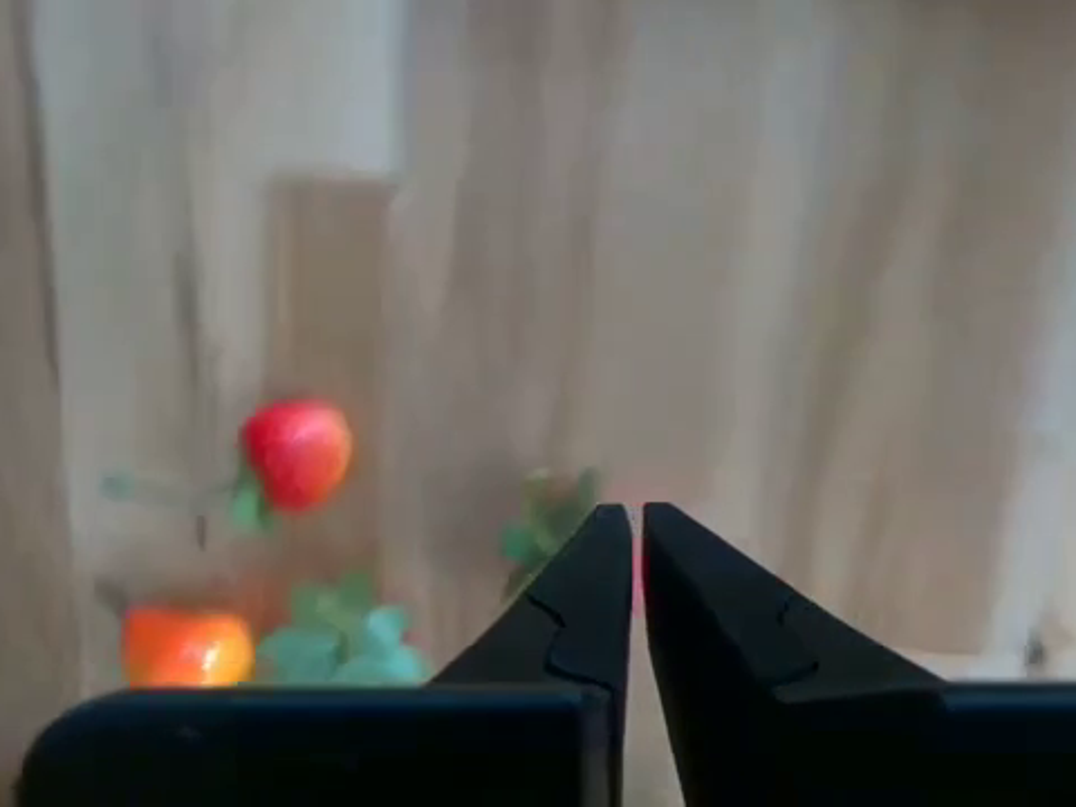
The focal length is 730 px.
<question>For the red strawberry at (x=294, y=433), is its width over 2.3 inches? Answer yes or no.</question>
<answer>No.</answer>
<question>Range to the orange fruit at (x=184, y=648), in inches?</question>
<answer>7.2</answer>
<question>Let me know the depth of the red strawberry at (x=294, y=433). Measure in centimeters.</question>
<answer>17.6</answer>
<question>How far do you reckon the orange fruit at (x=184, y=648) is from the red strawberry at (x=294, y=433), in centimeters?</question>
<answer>6.3</answer>
